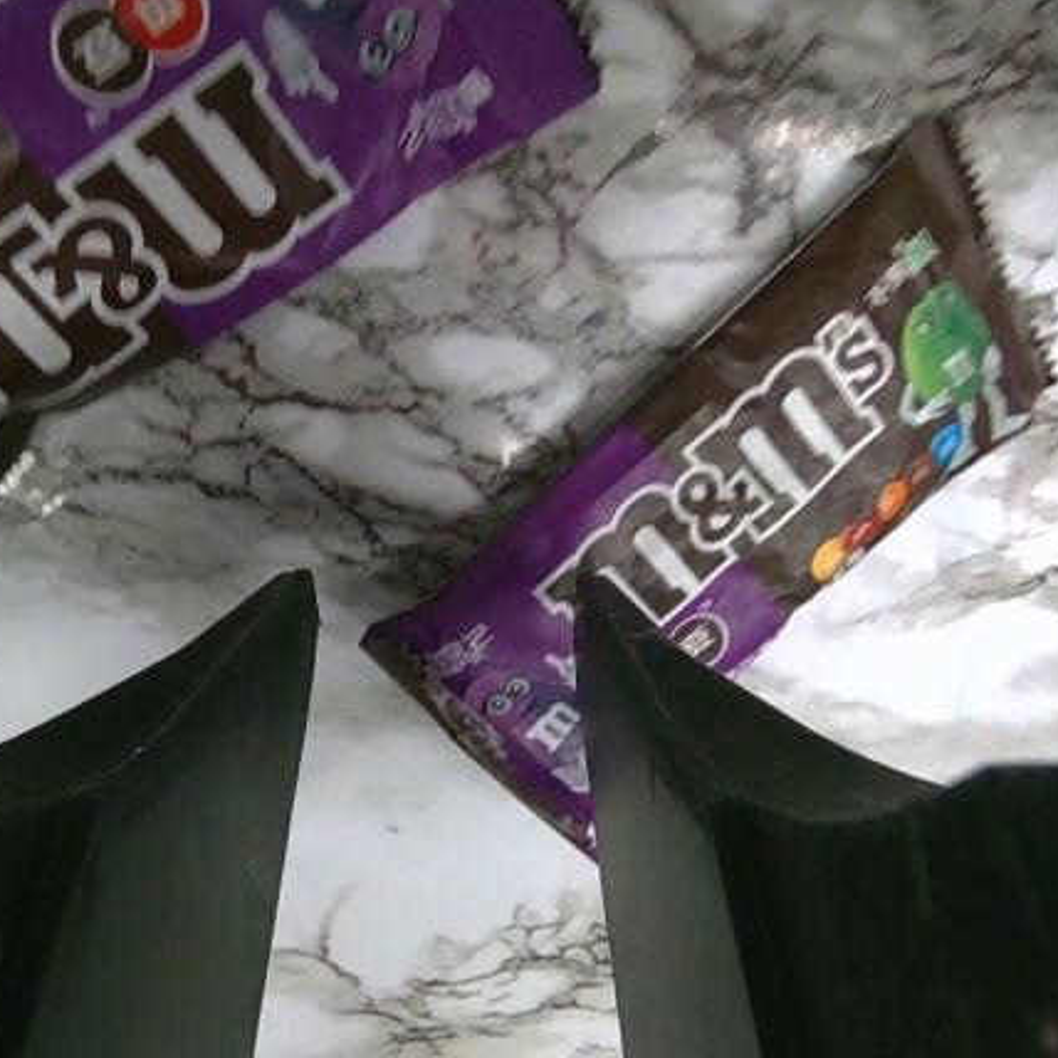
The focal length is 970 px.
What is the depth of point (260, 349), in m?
0.148
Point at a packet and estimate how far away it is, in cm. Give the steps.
Location: (881, 359)
Edges: (470, 750), (988, 241)
Apparent span = √((988 − 470)² + (750 − 241)²) = 726 px
Physical span ≈ 12.9 cm
Distance = focal length × physical span ÷ apparent span = 970 × 12.9 ÷ 726 = 17.2 cm
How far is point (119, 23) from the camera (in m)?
0.117
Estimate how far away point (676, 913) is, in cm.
7.4
